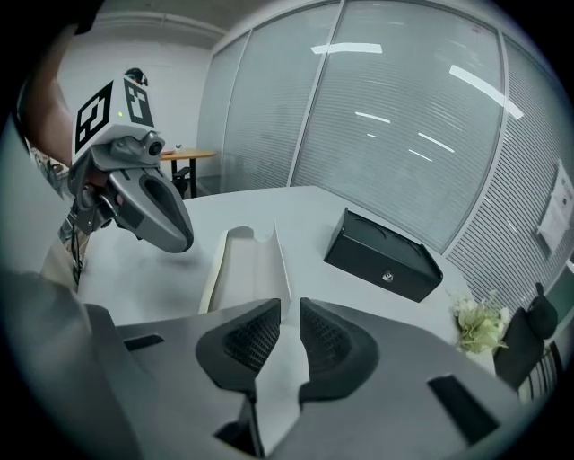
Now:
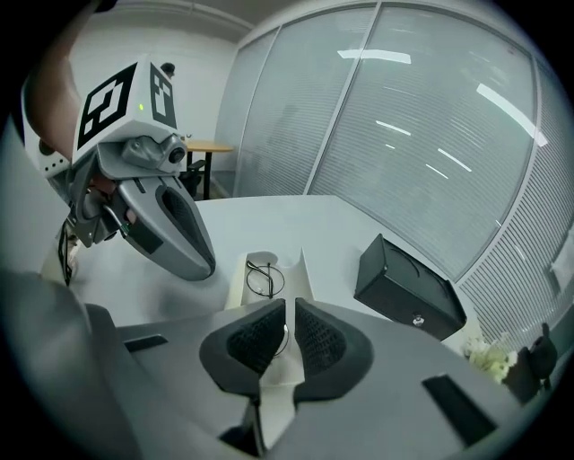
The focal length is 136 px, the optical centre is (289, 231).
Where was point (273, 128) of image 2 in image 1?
[251, 128]
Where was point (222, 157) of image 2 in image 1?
[206, 162]
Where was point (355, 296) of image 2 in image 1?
[325, 260]
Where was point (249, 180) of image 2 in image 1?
[234, 181]
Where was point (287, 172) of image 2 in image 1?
[269, 170]
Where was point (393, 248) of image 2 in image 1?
[359, 218]
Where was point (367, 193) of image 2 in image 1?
[344, 180]
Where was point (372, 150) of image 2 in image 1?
[345, 139]
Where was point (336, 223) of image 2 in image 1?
[313, 207]
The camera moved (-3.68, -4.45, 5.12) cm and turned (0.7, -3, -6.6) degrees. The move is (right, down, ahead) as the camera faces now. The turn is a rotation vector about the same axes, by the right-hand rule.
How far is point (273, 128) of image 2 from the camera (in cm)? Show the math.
In image 1: (251, 128)
Lens distortion: too large to triangulate
Depth ≈ 108.4 cm
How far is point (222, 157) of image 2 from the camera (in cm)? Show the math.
In image 1: (206, 162)
Lens distortion: too large to triangulate
Depth ≈ 185.9 cm
